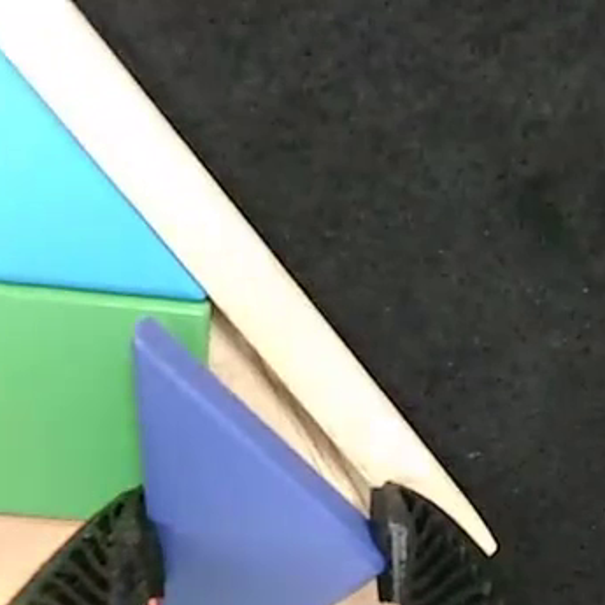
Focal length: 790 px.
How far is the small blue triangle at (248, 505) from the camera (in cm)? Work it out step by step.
Actual span ≈ 2.9 cm
Edge pixels: (152, 515), (340, 497)
Span in pixels = √((340 - 152)² + (515 - 497)²) = 189 px
Depth = focal length · actual span / span in pixels = 790 · 2.9 / 189 = 12.1 cm
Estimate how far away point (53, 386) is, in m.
0.122
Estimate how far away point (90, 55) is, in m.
0.107
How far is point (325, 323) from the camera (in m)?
0.123
